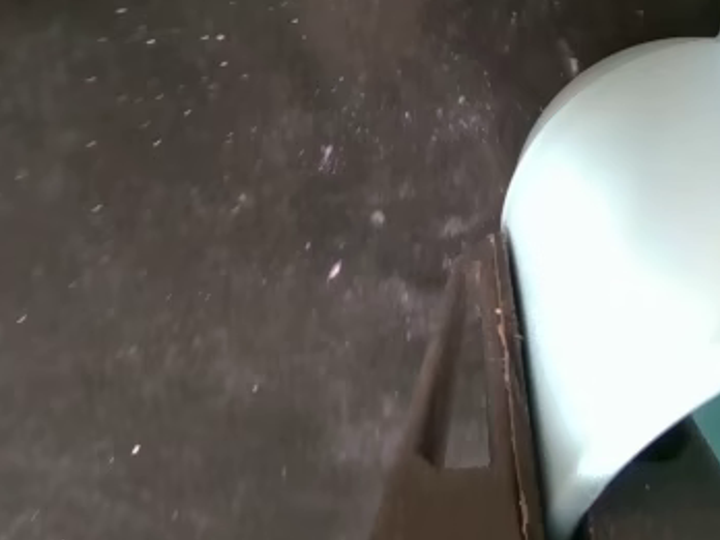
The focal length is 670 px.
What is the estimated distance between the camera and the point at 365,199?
159mm

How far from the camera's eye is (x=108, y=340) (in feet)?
0.576

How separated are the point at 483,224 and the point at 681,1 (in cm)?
6.7

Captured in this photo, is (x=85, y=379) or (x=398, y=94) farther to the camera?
(x=85, y=379)

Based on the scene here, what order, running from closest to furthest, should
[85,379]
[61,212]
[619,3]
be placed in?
1. [619,3]
2. [61,212]
3. [85,379]

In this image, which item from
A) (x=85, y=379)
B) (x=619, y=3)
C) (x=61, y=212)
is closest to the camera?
(x=619, y=3)

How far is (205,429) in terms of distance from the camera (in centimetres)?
19.0

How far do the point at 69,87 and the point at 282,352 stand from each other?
0.077 m

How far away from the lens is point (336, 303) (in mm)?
172

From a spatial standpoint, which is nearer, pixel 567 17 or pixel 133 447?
pixel 567 17

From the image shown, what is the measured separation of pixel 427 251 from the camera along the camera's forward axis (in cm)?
16.6

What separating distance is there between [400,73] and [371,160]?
0.81 inches

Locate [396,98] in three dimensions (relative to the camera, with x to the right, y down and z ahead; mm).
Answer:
(8, -38, 148)

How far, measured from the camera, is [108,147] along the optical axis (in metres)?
0.153

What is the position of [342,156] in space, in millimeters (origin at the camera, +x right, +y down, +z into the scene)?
(-3, -26, 154)

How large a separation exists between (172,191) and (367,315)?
2.16 inches

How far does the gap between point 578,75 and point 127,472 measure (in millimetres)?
159

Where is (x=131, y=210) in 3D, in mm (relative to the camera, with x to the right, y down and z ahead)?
(-50, -13, 160)

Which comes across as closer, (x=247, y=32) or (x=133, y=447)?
(x=247, y=32)

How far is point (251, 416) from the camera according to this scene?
0.617 ft

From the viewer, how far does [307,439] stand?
192 millimetres

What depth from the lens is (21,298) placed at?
0.170 metres

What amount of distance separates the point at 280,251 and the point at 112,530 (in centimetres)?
10.4
